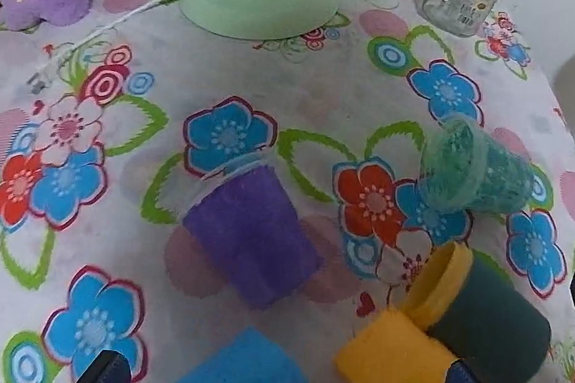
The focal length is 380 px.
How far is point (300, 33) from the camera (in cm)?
33.7
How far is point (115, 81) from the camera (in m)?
0.30
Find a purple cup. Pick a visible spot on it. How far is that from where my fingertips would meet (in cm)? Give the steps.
Where the fingertips would meet: pixel (284, 344), depth ≈ 13.1 cm
Purple cup: pixel (249, 228), depth ≈ 21.4 cm
Forward = object depth - fingertip depth = 21.4 - 13.1 = 8.3 cm
Right of the fingertips ≈ -2.0 cm
Down from the fingertips ≈ -4.4 cm
Total distance = √(forward² + right² + down²) = √(8.3² + (-2.0)² + (-4.4)²) = 9.6 cm
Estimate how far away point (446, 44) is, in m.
0.36
